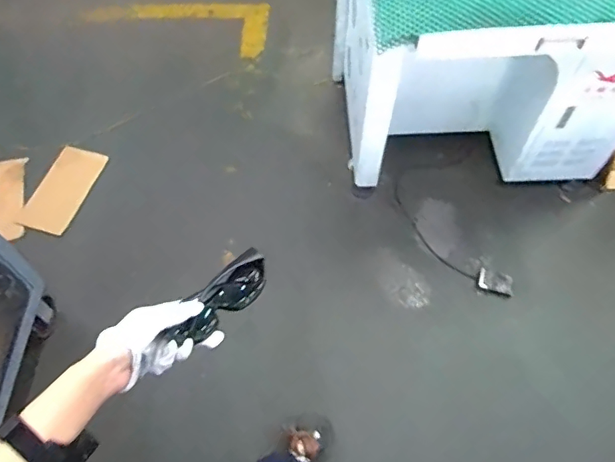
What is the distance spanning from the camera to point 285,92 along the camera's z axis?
2150 millimetres

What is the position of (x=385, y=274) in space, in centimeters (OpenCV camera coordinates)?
(26.3, 15.1, 169.8)

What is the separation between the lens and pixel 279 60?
2.243m

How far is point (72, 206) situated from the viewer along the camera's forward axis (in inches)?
71.45

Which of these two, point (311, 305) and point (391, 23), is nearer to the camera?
point (391, 23)

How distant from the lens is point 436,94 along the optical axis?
1.724m

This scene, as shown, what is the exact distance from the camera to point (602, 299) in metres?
1.566

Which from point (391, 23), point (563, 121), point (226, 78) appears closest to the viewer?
point (391, 23)

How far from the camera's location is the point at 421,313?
161.5 cm

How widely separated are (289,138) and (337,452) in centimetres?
118.1

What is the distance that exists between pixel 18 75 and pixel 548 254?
2.241 m

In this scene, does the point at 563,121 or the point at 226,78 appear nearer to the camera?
the point at 563,121

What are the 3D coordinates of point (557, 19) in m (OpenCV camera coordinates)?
(0.579, -0.490, 1.220)

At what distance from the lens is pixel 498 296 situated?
1.640 m

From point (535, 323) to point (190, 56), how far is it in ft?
5.721

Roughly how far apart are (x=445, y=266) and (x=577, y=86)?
2.116ft

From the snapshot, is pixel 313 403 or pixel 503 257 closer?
pixel 313 403

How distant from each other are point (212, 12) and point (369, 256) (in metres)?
1.499

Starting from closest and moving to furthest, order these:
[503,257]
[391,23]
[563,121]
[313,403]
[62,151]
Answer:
[391,23]
[313,403]
[563,121]
[503,257]
[62,151]

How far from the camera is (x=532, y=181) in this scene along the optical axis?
6.048ft

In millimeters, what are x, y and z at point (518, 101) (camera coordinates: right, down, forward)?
(708, -435, 1745)

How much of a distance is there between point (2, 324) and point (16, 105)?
3.821 ft

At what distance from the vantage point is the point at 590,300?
1571 millimetres
